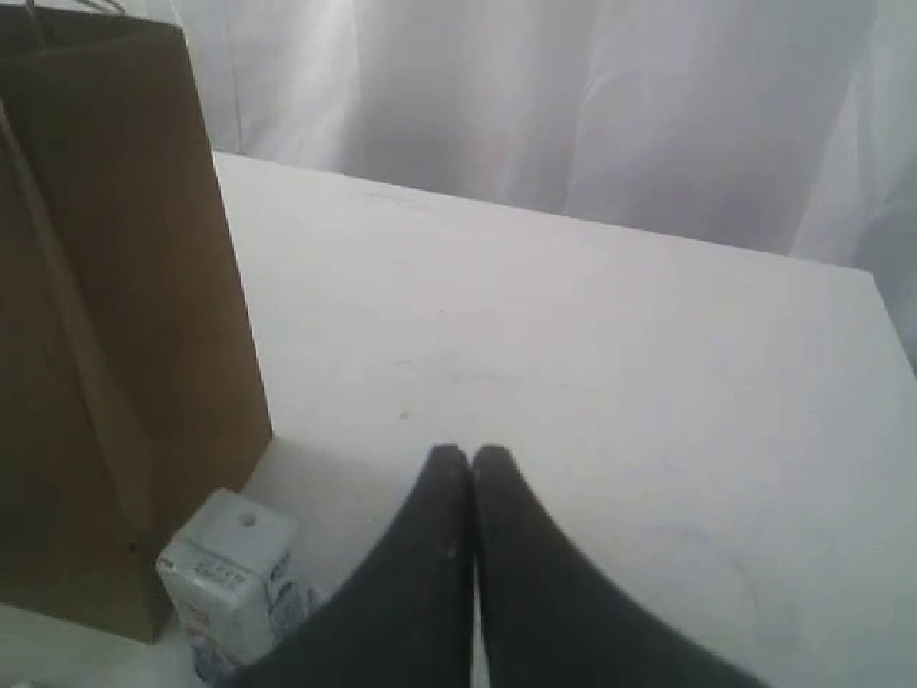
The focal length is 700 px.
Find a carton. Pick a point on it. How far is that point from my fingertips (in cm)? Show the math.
Where the fingertips would meet: pixel (466, 512), depth: about 12.0 cm
Carton: pixel (231, 581), depth: about 27.8 cm
Ahead = object depth - fingertip depth = 27.8 - 12.0 = 15.8 cm
Right of the fingertips: about -9.0 cm
Down from the fingertips: about 7.1 cm
Straight-line distance = sqrt(ahead^2 + right^2 + down^2) = sqrt(15.8^2 + (-9.0)^2 + 7.1^2) = 19.5 cm
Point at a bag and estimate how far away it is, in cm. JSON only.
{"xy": [116, 316], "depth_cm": 27.9}
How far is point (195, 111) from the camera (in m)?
0.302
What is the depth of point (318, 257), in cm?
63.4
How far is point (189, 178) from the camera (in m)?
0.307
